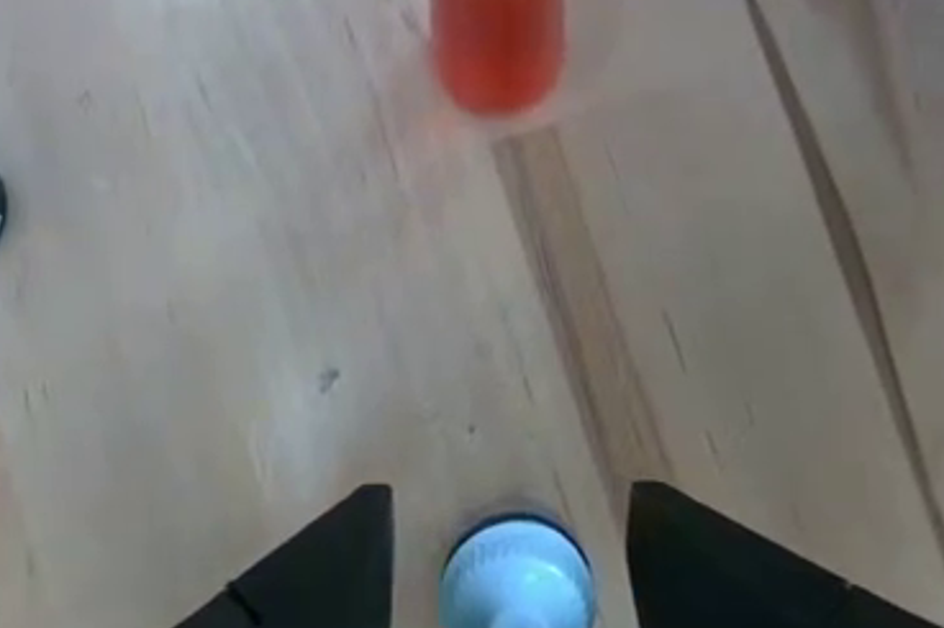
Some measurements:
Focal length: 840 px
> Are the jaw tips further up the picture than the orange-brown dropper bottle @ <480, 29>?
no
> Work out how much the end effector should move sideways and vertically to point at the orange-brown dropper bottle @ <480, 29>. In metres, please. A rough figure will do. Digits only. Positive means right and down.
-0.01, -0.06
